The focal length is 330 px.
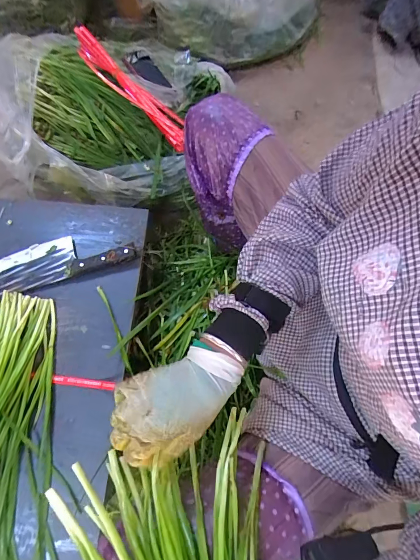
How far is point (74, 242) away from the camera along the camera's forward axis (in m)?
0.636

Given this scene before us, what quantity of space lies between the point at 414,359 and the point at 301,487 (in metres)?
0.246

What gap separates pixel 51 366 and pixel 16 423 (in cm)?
9.3

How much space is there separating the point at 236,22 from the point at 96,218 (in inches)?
49.70

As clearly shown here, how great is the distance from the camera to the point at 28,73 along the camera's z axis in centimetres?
69.7

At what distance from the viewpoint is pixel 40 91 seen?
72.3cm

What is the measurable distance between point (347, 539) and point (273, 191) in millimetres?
451

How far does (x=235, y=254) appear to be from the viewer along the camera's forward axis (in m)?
0.731

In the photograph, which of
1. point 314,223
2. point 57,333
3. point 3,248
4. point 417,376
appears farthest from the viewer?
point 3,248

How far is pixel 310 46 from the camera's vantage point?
4.558 feet

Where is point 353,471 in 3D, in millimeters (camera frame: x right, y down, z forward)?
(173, 231, 398)

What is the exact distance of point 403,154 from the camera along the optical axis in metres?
0.250

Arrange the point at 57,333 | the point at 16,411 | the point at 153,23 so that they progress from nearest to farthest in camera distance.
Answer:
the point at 16,411 < the point at 57,333 < the point at 153,23

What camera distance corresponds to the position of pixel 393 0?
1044 millimetres

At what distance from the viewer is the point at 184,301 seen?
0.672m

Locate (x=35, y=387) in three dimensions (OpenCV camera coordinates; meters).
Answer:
(-0.279, 0.171, 0.527)

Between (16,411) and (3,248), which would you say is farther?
(3,248)

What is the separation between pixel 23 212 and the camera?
0.640 m

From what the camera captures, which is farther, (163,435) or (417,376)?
(163,435)

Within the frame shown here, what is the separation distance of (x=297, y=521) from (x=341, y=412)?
0.127 metres

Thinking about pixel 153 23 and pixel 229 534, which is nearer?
pixel 229 534

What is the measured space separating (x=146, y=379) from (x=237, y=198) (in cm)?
33.7

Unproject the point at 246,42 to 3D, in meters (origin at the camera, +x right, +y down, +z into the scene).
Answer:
(0.148, -0.955, 1.330)
